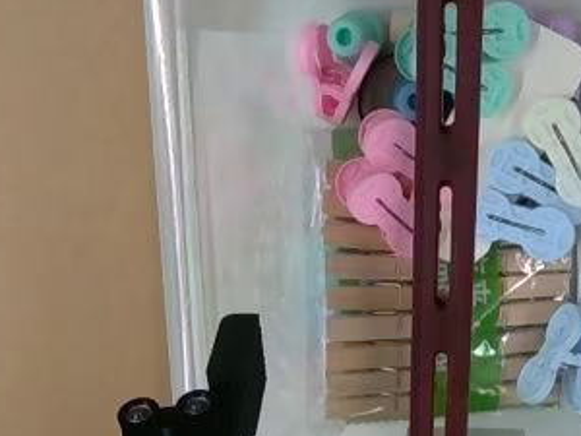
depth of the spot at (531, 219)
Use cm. Around 33.9cm
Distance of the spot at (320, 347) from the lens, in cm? Around 38.1cm
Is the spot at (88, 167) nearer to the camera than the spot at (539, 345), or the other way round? The spot at (539, 345)
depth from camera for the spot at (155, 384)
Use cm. Around 49.4cm
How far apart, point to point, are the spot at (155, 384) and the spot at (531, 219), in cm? Around 27.2cm
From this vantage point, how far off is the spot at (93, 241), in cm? Around 48.7cm
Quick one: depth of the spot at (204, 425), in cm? Around 15.2cm
